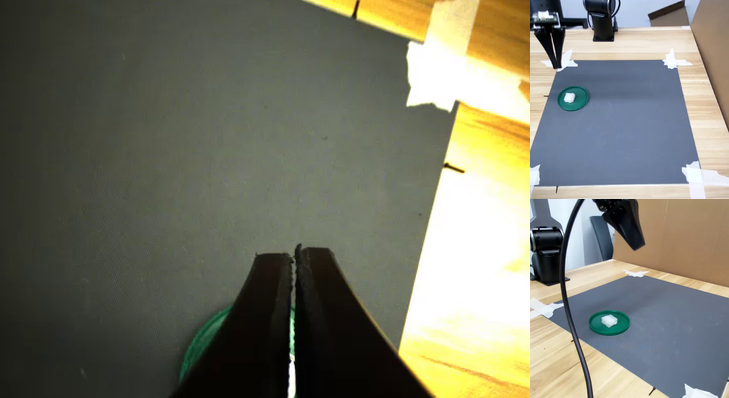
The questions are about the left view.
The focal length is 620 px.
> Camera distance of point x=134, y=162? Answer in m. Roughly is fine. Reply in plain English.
Somewhere near 0.27 m.
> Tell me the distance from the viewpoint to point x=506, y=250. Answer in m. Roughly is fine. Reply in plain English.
Looks like 0.29 m.
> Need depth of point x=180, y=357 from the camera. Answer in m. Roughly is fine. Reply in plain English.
I'd say 0.27 m.
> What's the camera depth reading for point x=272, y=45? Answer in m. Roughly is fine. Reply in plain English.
Its depth is about 0.28 m.
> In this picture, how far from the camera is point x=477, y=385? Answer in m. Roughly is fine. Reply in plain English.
The depth is 0.28 m.
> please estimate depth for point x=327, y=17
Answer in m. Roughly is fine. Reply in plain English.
Its depth is about 0.28 m.
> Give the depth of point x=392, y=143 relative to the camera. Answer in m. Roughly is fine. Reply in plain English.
It's roughly 0.28 m from the lens.
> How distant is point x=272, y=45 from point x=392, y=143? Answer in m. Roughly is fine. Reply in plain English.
About 0.07 m apart.
